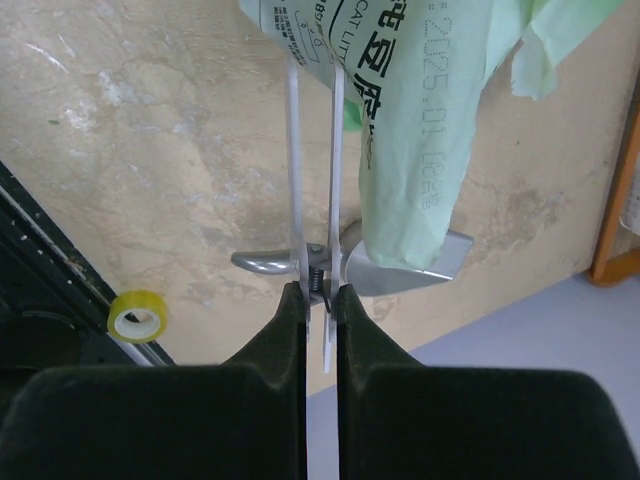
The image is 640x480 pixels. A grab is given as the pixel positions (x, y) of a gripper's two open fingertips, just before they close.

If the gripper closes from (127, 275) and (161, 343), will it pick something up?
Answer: Yes

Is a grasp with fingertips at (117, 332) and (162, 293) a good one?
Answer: Yes

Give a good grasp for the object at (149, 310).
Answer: [[95, 311], [179, 312]]

